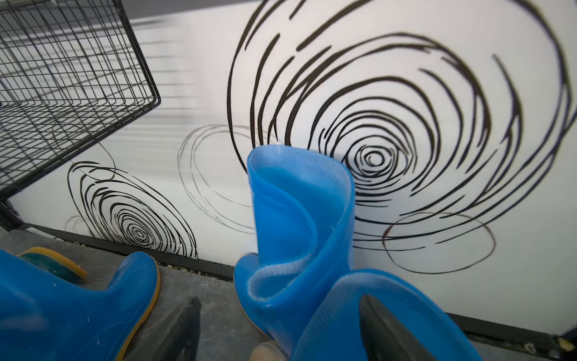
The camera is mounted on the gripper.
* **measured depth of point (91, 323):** 27 cm
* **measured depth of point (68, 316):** 25 cm
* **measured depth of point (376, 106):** 21 cm
